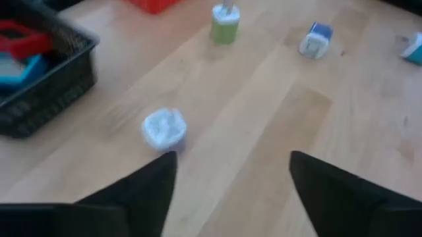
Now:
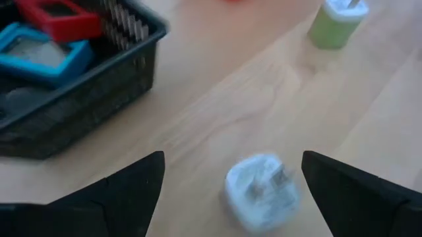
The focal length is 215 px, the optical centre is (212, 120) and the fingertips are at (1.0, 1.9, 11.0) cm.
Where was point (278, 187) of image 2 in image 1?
[172, 123]
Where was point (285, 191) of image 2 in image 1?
[176, 124]
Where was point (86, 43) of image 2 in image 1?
[39, 56]
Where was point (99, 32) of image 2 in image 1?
[50, 47]
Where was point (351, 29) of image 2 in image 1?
[234, 29]
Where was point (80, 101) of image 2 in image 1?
[42, 94]
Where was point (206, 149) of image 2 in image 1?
[138, 118]
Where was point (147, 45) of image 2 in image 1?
[84, 53]
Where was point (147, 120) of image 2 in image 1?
[94, 106]
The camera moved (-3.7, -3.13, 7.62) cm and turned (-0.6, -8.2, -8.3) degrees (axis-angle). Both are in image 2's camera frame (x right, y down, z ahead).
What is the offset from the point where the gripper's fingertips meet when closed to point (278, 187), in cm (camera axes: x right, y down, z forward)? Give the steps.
In image 1: (172, 123)
Lens distortion: small
Corrected for the turn = (172, 123) rotated by (0.6, 8.2, 8.3) degrees = (203, 117)
Parallax in x = 203 - 278 = -75 px
Pixels from centre = 203 - 212 = -9 px
Depth = (focal length * move right - pixels from centre * move ahead) / parallax = (215 * (-3.7) - (-9) * 7.62) / (-75) = (-795.5 - (-68.58)) / (-75) = -726.92 / (-75) = 9.7 cm
Right of the camera = (x - centre x) * depth / focal length = (278 - 212) * 9.7 / 215 = 3.0 cm
Down from the camera = (y - centre y) * depth / focal length = (187 - 120) * 9.7 / 215 = 3.0 cm
From the fingertips = (right, down, depth) - fingertips = (3.0, 3.0, 9.7) - (1.0, 1.9, 11.0) = (2.0, 1.1, -1.3) cm
Between the fingers? yes
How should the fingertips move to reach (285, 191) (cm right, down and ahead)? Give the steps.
In image 1: (176, 124)
Lens distortion: small
Corrected for the turn = (176, 124) rotated by (0.6, 8.2, 8.3) degrees = (207, 119)
Parallax in x = 207 - 285 = -78 px
Pixels from centre = 207 - 212 = -5 px
Depth = (focal length * move right - pixels from centre * move ahead) / parallax = (215 * (-3.7) - (-5) * 7.62) / (-78) = (-795.5 - (-38.1)) / (-78) = -757.4 / (-78) = 9.7 cm
Right of the camera = (x - centre x) * depth / focal length = (285 - 212) * 9.7 / 215 = 3.3 cm
Down from the camera = (y - centre y) * depth / focal length = (191 - 120) * 9.7 / 215 = 3.2 cm
From the fingertips = (right, down, depth) - fingertips = (3.3, 3.2, 9.7) - (1.0, 1.9, 11.0) = (2.3, 1.3, -1.3) cm
Between the fingers? maybe
